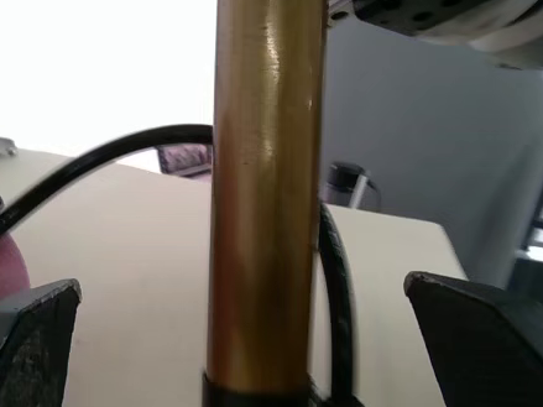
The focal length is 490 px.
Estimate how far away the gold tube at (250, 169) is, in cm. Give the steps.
Real span ~ 2.1 cm
Edge pixels: (214, 168), (316, 171)
Span in pixels = sqrt((316 - 214)**2 + (171 - 168)**2) = 102 px
Distance = focal length * real span / span in pixels = 490 * 2.1 / 102 = 10.1 cm
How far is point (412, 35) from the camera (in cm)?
17.3
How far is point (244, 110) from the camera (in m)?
0.097
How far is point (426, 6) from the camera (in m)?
0.153
